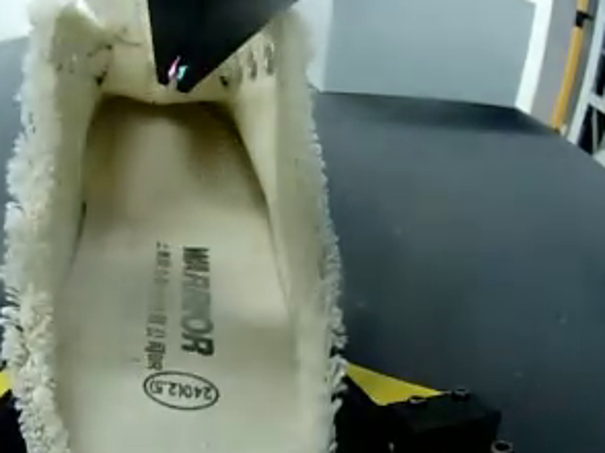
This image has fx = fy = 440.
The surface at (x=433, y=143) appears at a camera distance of 13.3 inches.
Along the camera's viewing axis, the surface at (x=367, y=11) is 14.6 inches out.
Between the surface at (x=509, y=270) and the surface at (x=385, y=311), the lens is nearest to the surface at (x=385, y=311).
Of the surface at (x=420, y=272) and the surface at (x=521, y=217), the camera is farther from the surface at (x=521, y=217).
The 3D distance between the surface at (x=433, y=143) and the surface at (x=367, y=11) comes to 5.6 inches.
